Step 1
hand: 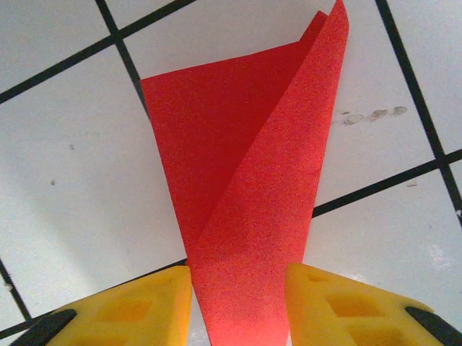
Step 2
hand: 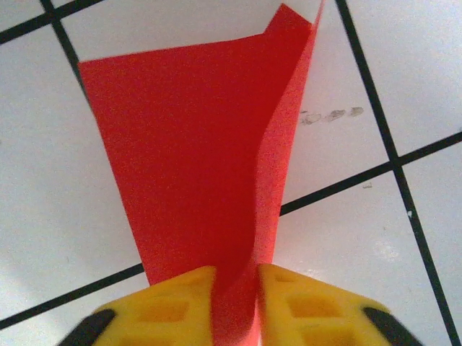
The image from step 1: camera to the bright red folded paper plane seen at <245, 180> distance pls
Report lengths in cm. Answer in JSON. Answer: {"estimate_cm": 11.5}
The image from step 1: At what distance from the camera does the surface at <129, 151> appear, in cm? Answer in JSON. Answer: {"estimate_cm": 12.3}
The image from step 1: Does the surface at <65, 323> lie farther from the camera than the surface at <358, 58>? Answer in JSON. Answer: {"estimate": false}
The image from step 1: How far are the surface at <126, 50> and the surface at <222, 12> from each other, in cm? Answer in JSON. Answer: {"estimate_cm": 4.2}
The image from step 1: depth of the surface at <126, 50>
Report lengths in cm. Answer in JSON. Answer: {"estimate_cm": 11.8}
